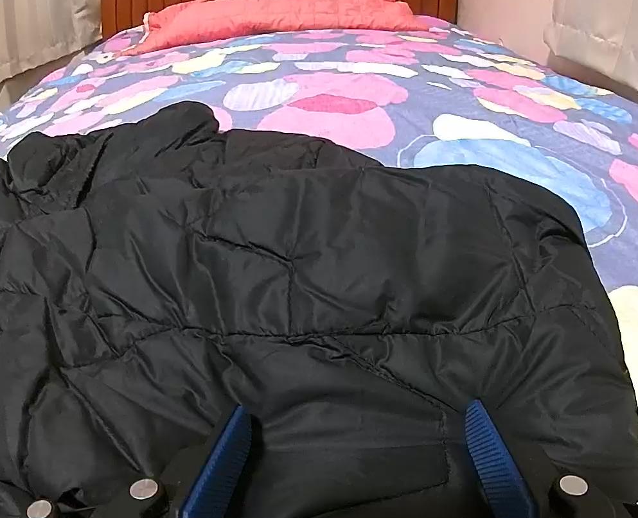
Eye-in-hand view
Input: Is the spot at pixel column 222, row 92 located more distant from the camera compared to the black puffer jacket at column 290, row 291? Reply YES or NO.
Output: YES.
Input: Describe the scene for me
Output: A black quilted puffer garment is spread out in the foreground, on a bed with a colorful patterned cover. Behind it there's a pillow by a wooden headboard, with pale fabric hanging at both sides. Two blue-padded gripper fingers reach in from the bottom edge.
Input: Distance of the spot at pixel column 75, row 115 from the lens? Tell me briefly.
Output: Somewhere near 48.4cm.
Input: how far away is the spot at pixel column 198, row 140 from the camera in this shot
Tell me briefly.
Output: Looks like 25.2cm.
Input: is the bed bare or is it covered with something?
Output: It's covered with a purple-blue sheet printed with pink, blue and cream shapes.
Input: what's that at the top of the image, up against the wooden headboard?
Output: It's a pillow in a reddish-coral cover.
